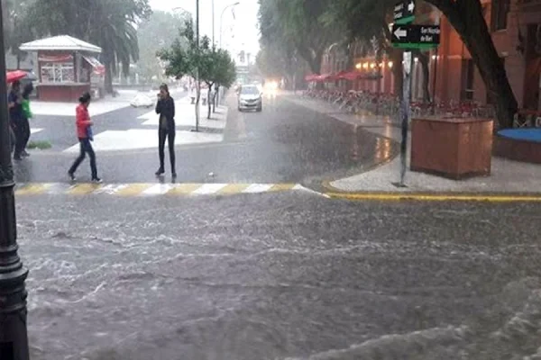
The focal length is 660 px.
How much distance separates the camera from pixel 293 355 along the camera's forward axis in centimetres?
492

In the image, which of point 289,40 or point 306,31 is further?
point 289,40

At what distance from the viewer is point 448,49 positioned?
113ft

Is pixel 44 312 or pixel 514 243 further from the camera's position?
pixel 514 243

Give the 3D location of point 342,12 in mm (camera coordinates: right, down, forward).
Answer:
(3367, -7899, 30844)

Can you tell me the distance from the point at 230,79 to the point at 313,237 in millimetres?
29715

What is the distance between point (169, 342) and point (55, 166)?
10.2m

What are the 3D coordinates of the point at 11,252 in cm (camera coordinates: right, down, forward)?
(-148, 41, 375)

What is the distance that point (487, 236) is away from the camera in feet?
28.4

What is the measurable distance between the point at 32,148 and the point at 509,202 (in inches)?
479

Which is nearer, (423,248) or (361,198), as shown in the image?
(423,248)

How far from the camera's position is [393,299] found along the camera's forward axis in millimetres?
6199

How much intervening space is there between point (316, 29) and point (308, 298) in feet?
147

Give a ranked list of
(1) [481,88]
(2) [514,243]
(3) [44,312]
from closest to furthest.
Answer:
(3) [44,312], (2) [514,243], (1) [481,88]

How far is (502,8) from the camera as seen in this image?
28.2m

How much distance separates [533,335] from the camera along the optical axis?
5.32 metres

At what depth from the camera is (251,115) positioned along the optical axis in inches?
1379

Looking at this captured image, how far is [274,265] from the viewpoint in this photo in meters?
7.33

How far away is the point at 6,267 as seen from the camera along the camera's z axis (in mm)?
3729

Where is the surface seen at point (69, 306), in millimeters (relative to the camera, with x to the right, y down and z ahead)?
(-1823, 1151, 5965)

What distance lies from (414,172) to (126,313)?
8.90m

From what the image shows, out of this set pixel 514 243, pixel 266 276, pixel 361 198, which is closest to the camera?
pixel 266 276

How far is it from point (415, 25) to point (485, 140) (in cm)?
287
